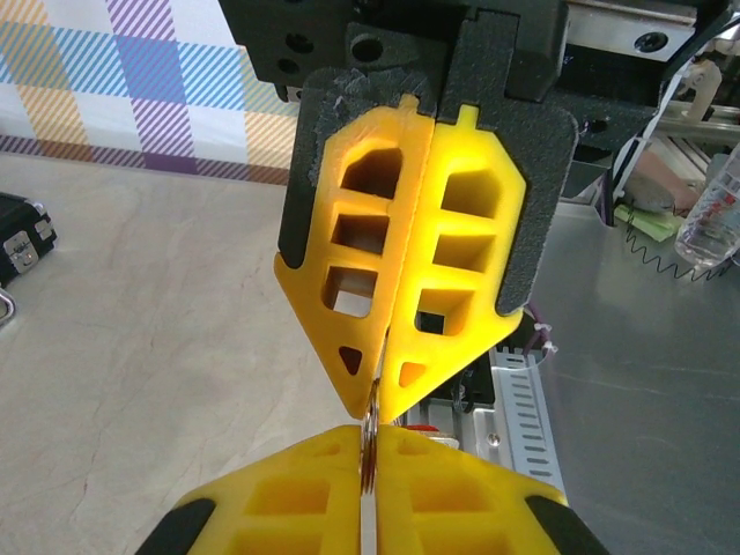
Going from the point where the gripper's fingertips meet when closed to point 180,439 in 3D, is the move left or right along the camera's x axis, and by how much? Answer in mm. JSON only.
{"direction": "left", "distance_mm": 151}

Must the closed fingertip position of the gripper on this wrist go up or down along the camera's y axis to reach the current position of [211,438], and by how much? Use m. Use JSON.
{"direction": "down", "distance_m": 0.097}

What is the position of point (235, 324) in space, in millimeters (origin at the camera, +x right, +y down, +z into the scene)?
(-132, 47, 469)

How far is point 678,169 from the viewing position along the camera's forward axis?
2.763ft

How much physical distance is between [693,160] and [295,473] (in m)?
1.07

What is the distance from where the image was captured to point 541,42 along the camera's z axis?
0.08m

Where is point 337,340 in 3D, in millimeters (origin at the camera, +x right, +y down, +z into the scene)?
(-5, 12, 90)

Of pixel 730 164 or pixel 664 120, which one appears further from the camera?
pixel 664 120

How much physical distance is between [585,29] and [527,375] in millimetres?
408

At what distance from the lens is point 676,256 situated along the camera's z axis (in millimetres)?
621

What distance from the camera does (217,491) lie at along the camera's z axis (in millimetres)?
67

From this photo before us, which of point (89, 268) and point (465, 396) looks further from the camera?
point (89, 268)

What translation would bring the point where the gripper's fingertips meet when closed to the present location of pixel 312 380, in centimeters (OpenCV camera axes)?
(-4.8, 6.1, 33.4)

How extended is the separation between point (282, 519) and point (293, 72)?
10.3 centimetres

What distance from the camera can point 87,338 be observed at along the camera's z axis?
439 millimetres

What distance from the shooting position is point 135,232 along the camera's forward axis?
564mm

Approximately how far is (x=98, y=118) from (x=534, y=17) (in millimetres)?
804

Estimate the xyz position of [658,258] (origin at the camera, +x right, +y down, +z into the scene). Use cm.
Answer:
(40.3, -2.8, 61.5)

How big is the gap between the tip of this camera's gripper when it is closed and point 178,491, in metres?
0.31

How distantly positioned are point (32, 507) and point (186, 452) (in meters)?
0.11

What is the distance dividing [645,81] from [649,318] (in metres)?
0.51

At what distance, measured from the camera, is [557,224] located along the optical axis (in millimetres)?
661

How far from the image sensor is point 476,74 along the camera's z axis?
0.265 feet

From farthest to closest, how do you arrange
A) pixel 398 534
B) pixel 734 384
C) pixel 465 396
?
pixel 734 384 → pixel 465 396 → pixel 398 534

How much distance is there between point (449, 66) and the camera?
0.279 feet

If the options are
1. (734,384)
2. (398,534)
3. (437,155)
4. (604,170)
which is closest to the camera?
(398,534)

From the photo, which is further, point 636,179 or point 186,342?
point 636,179
